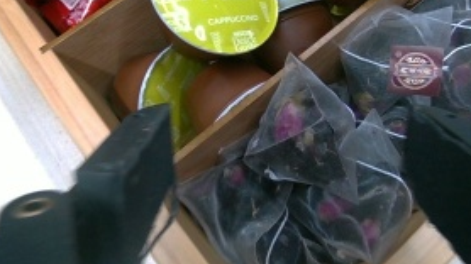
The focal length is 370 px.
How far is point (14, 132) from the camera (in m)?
0.209
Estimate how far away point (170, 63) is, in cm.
16.2
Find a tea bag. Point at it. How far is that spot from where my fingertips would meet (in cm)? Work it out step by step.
Where the fingertips would meet: at (286, 124), depth ≈ 11.2 cm
Tea bag: at (309, 119), depth ≈ 13.0 cm
Ahead = object depth - fingertip depth = 13.0 - 11.2 = 1.8 cm
Right of the fingertips ≈ 1.0 cm
Down from the fingertips ≈ -0.1 cm
Straight-line distance = √(ahead² + right² + down²) = √(1.8² + 1.0² + (-0.1)²) = 2.1 cm
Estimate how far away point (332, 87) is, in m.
0.166
